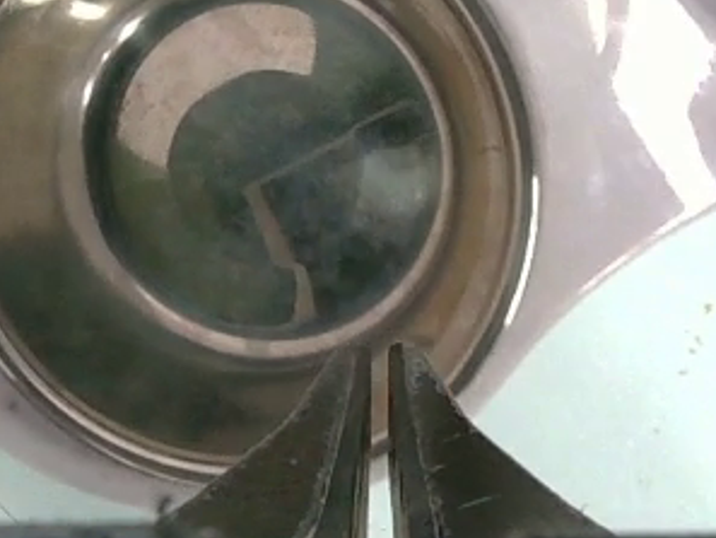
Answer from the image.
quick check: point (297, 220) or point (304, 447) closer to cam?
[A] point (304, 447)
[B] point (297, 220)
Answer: [A] point (304, 447)
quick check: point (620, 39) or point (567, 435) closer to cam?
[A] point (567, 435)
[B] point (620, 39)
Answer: [B] point (620, 39)
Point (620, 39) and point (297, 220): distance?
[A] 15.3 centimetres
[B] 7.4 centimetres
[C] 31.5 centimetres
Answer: [B] 7.4 centimetres
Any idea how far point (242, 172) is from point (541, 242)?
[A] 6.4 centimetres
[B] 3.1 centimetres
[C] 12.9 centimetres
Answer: [A] 6.4 centimetres
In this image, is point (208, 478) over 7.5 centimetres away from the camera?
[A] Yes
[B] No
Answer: [A] Yes
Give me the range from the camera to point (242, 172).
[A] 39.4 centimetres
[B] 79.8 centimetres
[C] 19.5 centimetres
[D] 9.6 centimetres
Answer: [C] 19.5 centimetres
